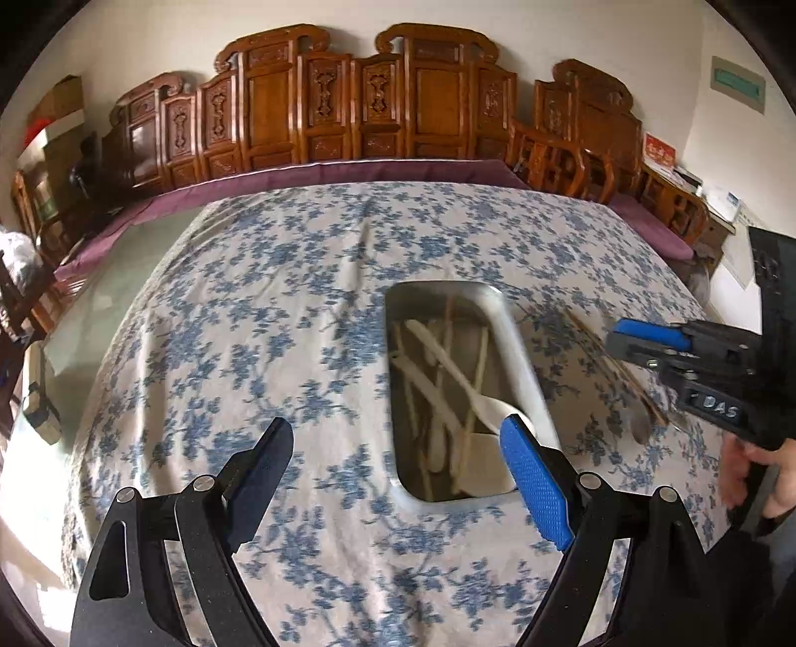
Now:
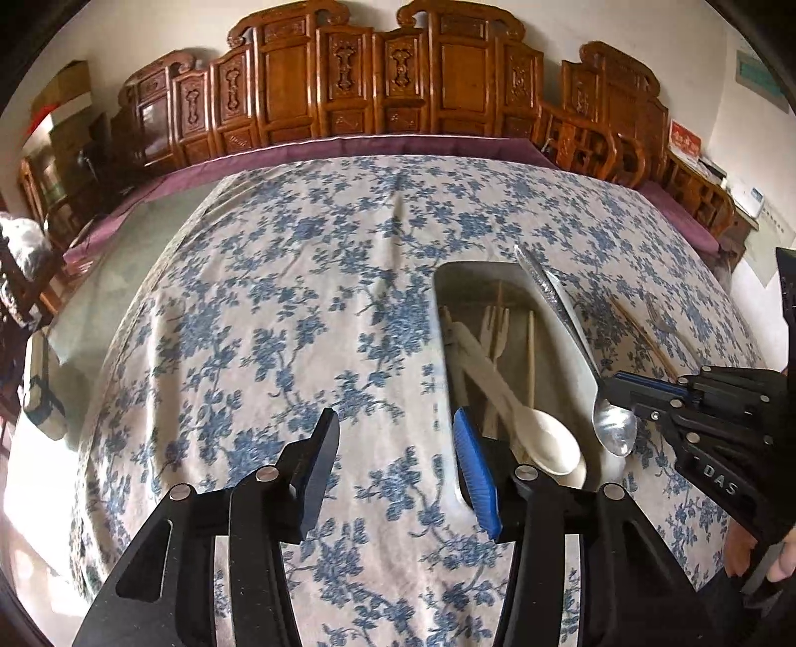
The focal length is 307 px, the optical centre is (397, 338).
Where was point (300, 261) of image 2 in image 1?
[274, 284]
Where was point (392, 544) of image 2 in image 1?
[346, 530]
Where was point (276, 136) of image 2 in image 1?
[258, 162]
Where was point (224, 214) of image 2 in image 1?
[207, 240]
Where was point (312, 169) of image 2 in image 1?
[289, 197]
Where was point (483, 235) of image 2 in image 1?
[441, 256]
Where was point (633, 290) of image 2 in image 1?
[589, 300]
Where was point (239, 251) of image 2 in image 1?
[220, 275]
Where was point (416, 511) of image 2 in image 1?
[367, 501]
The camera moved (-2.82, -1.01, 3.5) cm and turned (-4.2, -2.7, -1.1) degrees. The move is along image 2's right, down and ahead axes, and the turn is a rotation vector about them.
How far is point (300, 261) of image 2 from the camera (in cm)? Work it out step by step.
Same point in image 1: (274, 284)
Lens distortion: too large to triangulate
Depth ~ 34.6 cm
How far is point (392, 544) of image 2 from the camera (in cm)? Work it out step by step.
Same point in image 1: (346, 530)
Lens distortion: too large to triangulate
Depth ~ 17.5 cm
